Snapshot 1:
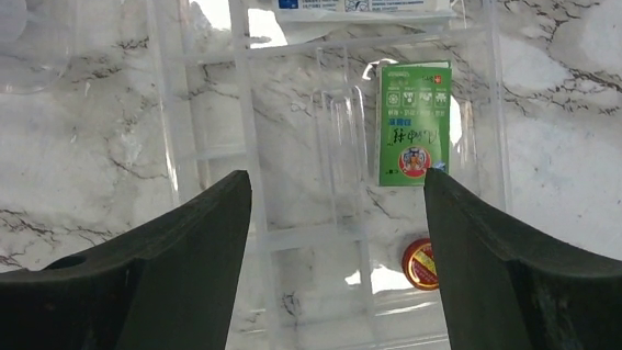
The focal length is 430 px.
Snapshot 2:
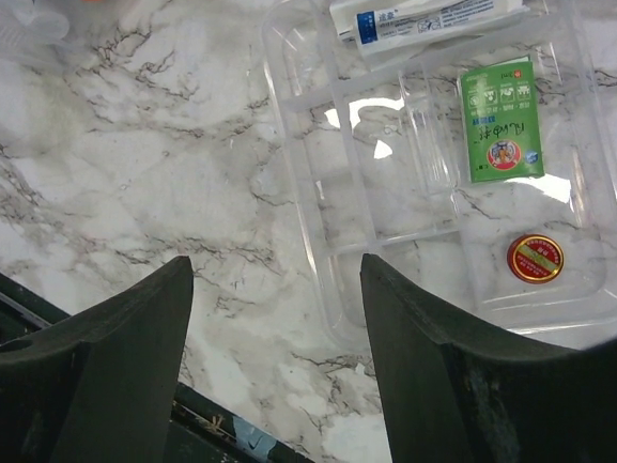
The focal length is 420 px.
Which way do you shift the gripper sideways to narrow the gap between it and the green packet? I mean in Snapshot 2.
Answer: Right.
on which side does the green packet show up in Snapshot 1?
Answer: Right.
